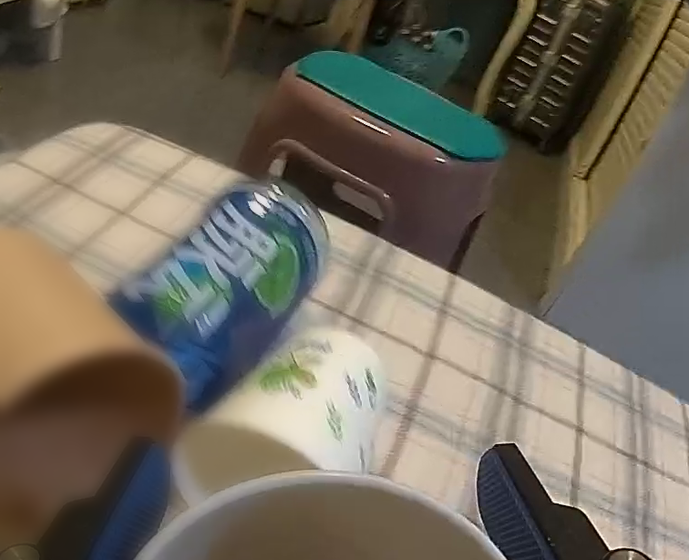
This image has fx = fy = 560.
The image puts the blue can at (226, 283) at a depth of 22 cm.
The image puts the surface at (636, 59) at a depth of 168 cm.
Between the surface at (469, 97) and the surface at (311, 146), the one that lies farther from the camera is the surface at (469, 97).
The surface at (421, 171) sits 68 cm from the camera.
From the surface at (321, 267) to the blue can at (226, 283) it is 7 cm.
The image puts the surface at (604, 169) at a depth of 160 cm.
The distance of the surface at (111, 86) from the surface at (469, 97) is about 146 cm.
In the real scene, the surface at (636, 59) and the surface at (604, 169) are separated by 49 cm, point to point.
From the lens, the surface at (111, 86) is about 153 cm away.
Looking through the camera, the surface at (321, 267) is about 29 cm away.
